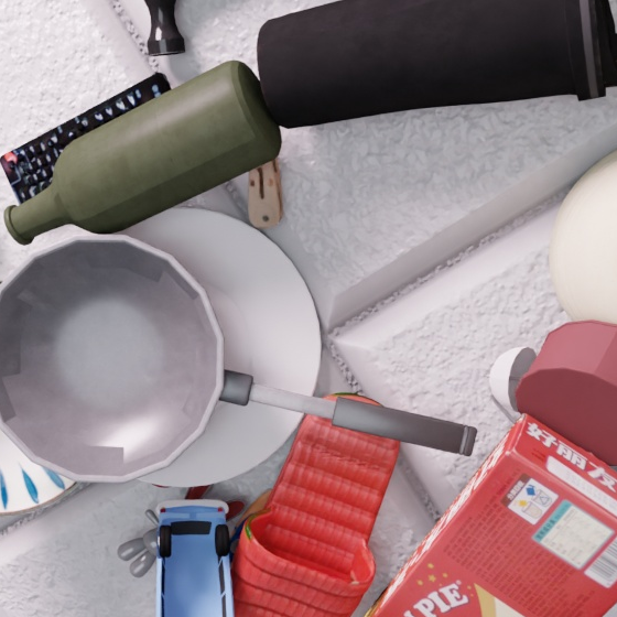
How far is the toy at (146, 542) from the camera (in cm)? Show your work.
Opposite edges: (122, 560), (239, 499)
Physical span ≈ 10.5 cm
Apparent span = √((239 − 122)² + (560 − 499)²) = 132 px
Focal length ≈ 1010 px
Distance = focal length × physical span / apparent span = 1010 × 10.5 / 132 = 80.3 cm
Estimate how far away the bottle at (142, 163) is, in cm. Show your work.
Opposite edges: (5, 226), (265, 103)
Physical span ≈ 20.2 cm
Apparent span = √((265 − 5)² + (226 − 103)²) = 288 px
Distance = focal length × physical span / apparent span = 1010 × 20.2 / 288 = 70.8 cm
